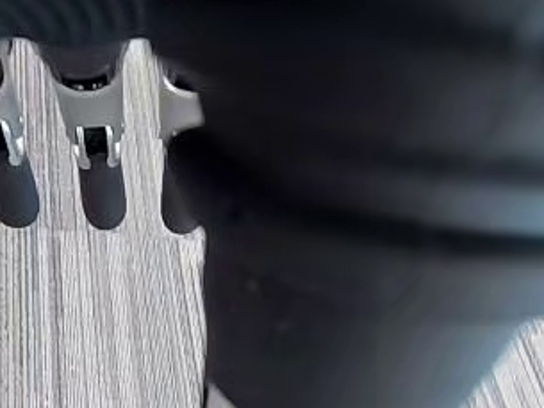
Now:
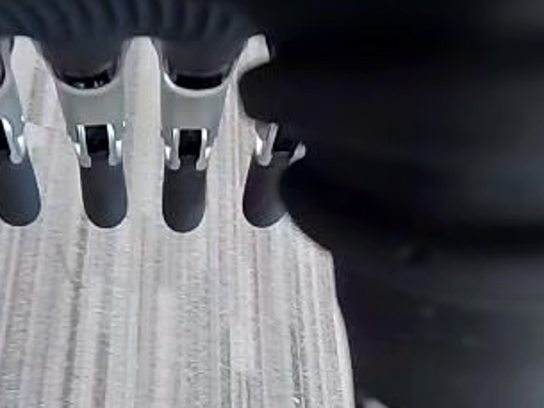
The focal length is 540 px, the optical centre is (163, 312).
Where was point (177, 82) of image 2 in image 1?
on the gripper
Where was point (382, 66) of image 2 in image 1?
on the gripper
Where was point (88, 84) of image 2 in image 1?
on the gripper
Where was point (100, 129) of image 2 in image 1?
on the gripper
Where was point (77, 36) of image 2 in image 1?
on the gripper
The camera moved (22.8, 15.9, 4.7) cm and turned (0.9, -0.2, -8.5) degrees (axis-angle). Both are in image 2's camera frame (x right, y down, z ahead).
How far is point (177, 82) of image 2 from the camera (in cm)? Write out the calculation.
Match in image 1: it moves with the camera, so can't triangulate
Depth by eye: about 11.8 cm
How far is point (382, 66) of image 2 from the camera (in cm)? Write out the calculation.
Match in image 1: it moves with the camera, so can't triangulate
Depth by eye: about 4.8 cm
